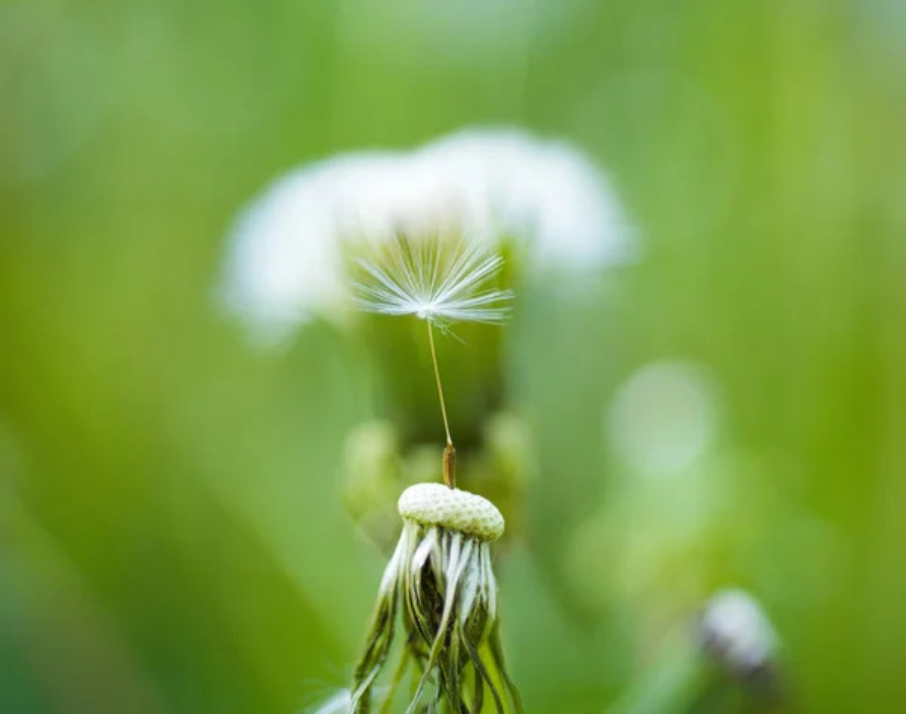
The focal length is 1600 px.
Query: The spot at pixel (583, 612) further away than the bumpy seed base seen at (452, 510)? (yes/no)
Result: Yes.
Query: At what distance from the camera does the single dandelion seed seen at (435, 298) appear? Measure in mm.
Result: Maybe 110 millimetres.
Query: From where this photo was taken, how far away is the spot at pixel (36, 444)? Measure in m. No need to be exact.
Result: It's about 0.18 metres away.
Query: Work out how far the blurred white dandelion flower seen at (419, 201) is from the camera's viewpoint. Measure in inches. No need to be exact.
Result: Roughly 5 inches from the viewpoint.
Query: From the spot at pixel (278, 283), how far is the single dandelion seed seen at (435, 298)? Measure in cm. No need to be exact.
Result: Best guess: 4 centimetres.
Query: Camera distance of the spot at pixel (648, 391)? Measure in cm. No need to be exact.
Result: I'd say 19 centimetres.
